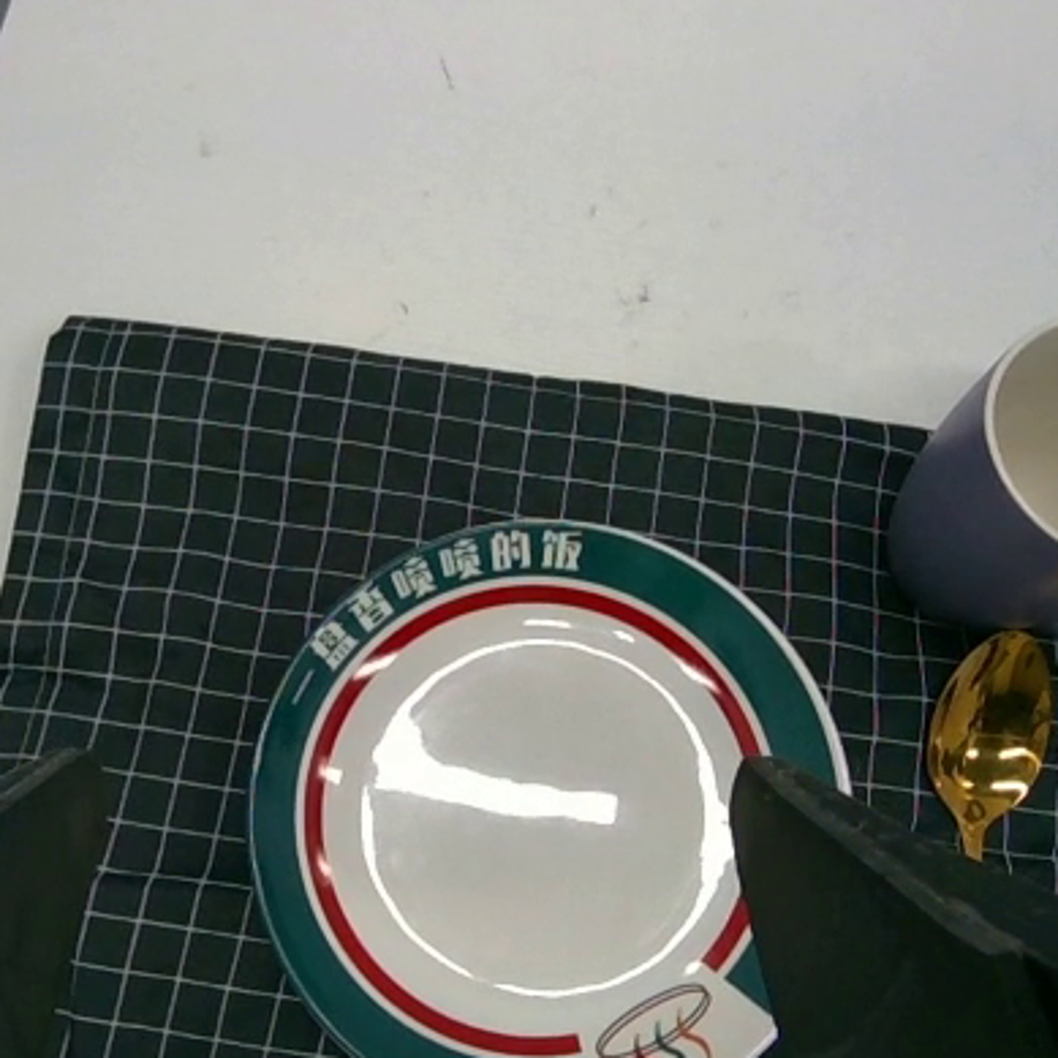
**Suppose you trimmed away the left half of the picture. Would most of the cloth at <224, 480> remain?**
No.

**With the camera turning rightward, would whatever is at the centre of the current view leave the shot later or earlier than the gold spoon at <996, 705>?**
Earlier.

